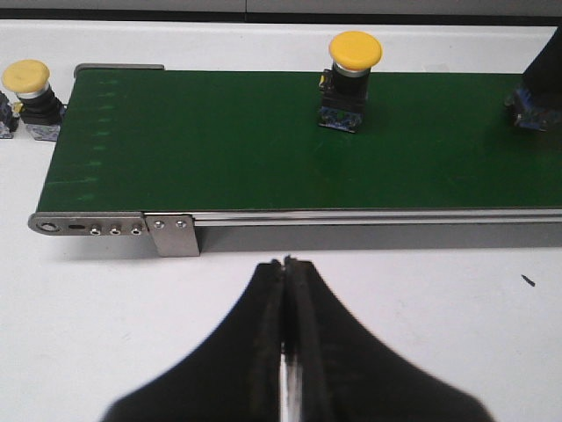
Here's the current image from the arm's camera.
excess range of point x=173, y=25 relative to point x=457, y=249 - 13.9 cm
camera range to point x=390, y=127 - 37.0 cm
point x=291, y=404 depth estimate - 9.1 cm
